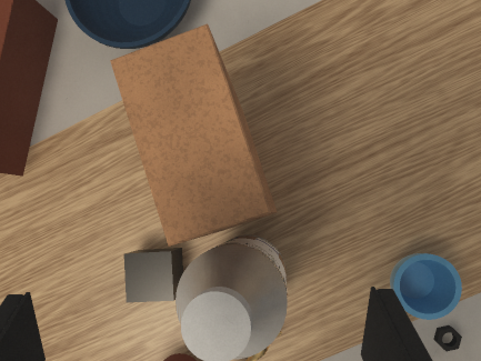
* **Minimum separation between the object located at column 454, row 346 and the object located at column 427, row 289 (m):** 0.020 m
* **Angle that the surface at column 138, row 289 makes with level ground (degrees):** 0 degrees
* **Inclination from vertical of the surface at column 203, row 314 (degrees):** 90 degrees
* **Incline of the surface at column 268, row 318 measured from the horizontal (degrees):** 64 degrees
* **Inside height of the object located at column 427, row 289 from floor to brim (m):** 0.031 m
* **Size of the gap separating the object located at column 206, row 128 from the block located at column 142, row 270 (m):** 0.036 m
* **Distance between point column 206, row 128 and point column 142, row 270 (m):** 0.177 m
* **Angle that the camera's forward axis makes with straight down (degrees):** 7 degrees
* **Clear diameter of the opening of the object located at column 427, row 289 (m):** 0.038 m
